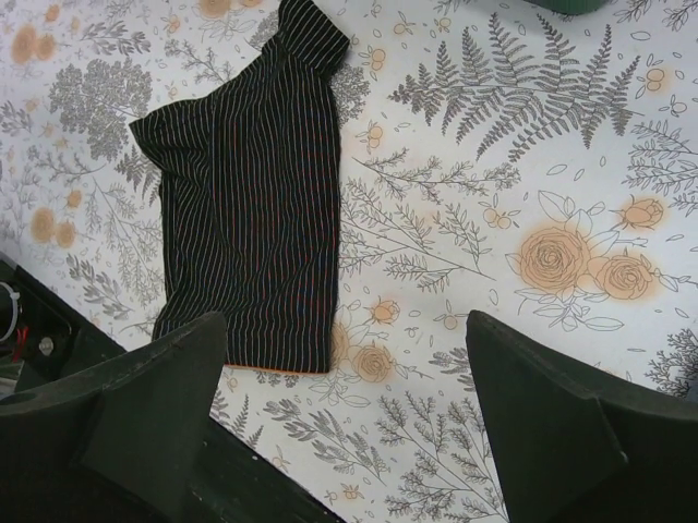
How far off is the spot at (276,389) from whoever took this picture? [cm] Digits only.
34.1

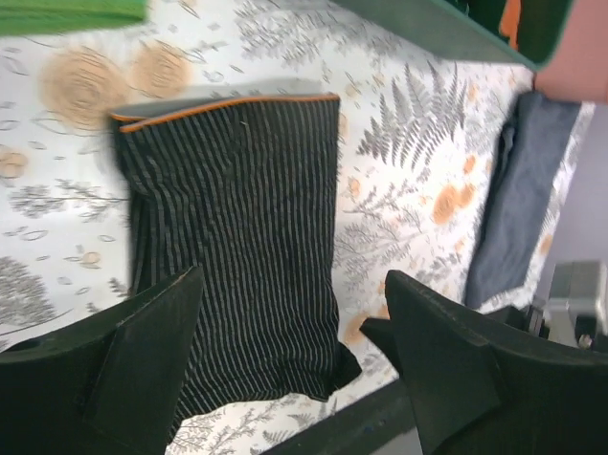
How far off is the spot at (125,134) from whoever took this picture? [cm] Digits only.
18.6

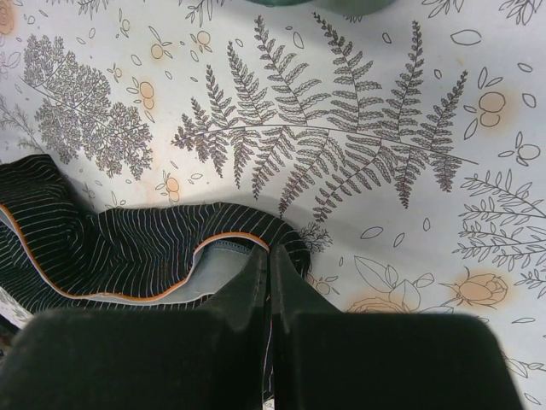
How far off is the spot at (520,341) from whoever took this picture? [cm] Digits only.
15.4

